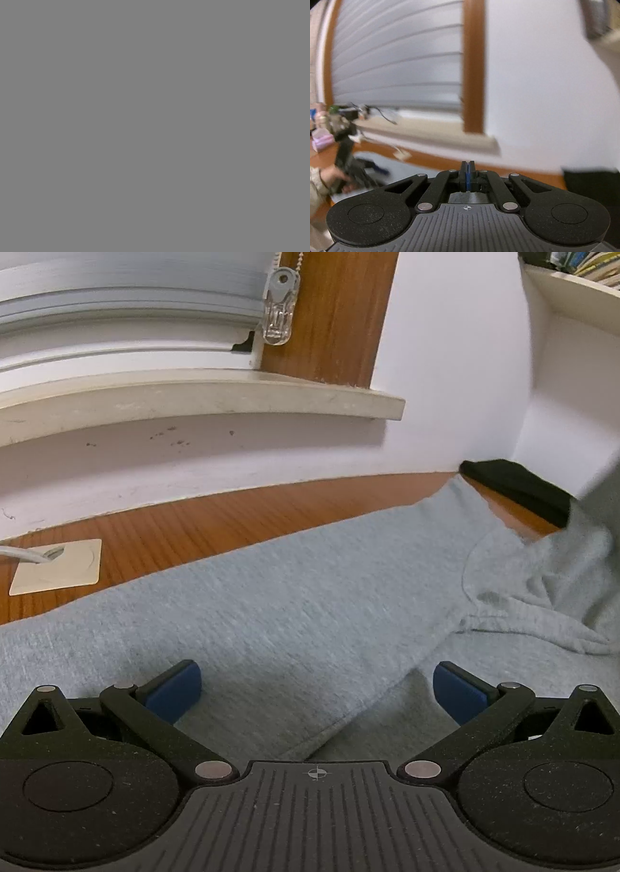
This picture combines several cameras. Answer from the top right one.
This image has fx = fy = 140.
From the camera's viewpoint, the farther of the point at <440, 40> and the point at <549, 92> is the point at <440, 40>.
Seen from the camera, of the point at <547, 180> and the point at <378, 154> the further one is the point at <378, 154>.
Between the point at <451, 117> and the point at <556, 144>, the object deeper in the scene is the point at <451, 117>.
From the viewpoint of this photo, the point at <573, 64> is 31.8 centimeters away.
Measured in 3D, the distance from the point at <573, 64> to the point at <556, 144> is 26.6 centimeters.
